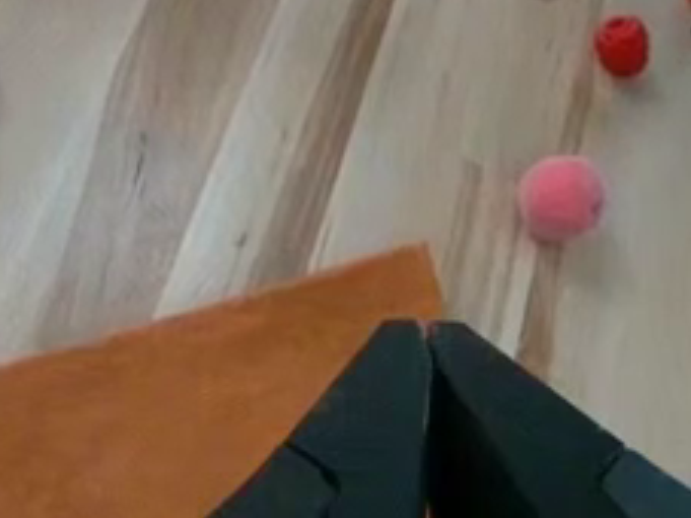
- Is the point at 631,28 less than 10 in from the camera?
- no
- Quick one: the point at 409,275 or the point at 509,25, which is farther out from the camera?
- the point at 509,25
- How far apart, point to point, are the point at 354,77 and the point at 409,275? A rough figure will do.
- roughly 3 in
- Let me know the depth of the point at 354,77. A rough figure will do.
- roughly 15 in
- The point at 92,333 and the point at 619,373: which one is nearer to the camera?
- the point at 92,333
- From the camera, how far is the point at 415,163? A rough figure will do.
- roughly 15 in
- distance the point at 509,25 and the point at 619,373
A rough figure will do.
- roughly 6 in
